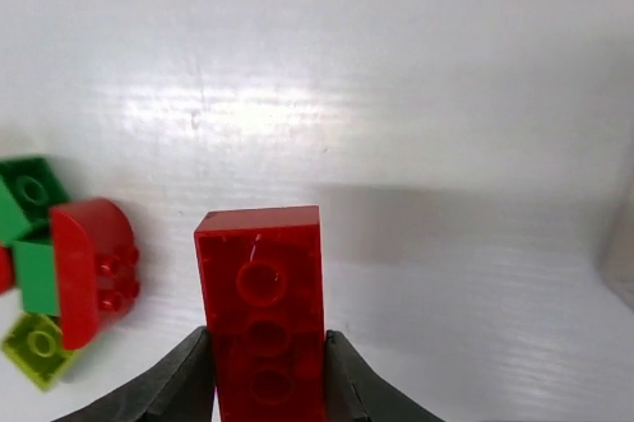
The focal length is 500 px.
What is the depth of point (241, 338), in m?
0.14
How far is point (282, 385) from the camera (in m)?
0.14
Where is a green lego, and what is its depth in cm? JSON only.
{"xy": [32, 343], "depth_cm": 23.6}
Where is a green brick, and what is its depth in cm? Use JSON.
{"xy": [13, 191], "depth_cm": 21.1}
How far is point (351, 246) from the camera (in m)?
0.21
